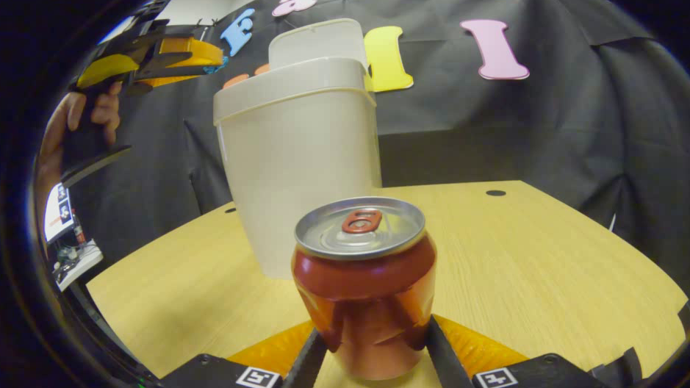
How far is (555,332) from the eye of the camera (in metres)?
0.10

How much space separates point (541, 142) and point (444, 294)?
2.169 ft

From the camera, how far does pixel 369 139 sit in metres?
0.29

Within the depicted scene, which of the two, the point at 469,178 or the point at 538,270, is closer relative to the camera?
the point at 538,270

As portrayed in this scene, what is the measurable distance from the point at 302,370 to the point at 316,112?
24.8cm

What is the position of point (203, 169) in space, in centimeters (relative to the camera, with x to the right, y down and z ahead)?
(-72.9, -16.1, 104.2)

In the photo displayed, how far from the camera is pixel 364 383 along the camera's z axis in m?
0.12

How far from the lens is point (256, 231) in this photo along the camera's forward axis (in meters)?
0.30

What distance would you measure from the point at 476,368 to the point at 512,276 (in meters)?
0.21

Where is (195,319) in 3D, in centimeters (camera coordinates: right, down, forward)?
(-20.9, 17.5, 22.1)

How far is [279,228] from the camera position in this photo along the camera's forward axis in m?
0.29

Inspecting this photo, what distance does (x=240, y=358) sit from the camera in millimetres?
78

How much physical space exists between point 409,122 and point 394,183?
232 millimetres

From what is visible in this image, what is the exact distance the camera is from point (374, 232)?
0.293 ft

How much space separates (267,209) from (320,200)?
0.07 m

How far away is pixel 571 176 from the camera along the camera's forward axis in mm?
490

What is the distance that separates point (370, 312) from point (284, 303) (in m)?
0.22

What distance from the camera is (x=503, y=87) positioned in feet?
1.70

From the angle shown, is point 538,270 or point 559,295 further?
point 538,270

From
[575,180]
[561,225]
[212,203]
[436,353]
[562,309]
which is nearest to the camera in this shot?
[436,353]

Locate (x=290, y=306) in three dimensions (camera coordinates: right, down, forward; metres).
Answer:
(-0.069, 0.146, 0.242)

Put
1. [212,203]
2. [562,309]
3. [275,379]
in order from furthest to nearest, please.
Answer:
[212,203] > [562,309] > [275,379]

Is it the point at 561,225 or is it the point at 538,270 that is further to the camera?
the point at 561,225
